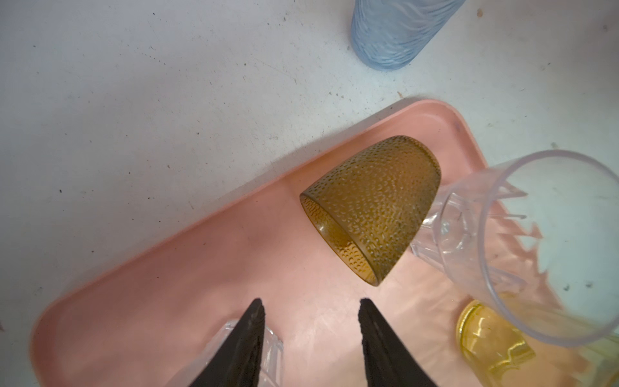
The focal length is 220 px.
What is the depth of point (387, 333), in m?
0.073
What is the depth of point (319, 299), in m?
0.182
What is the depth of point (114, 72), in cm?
18.8
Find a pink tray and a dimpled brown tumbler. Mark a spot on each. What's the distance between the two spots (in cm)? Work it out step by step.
Pink tray: pixel (123, 332), depth ≈ 17.3 cm
Dimpled brown tumbler: pixel (366, 204), depth ≈ 11.9 cm
Gap across the image ≈ 20.6 cm
Depth gap = 17.3 - 11.9 = 5.4 cm
Distance = sqrt(gap across the image^2 + depth gap^2) = sqrt(20.6^2 + 5.4^2) = 21.3 cm
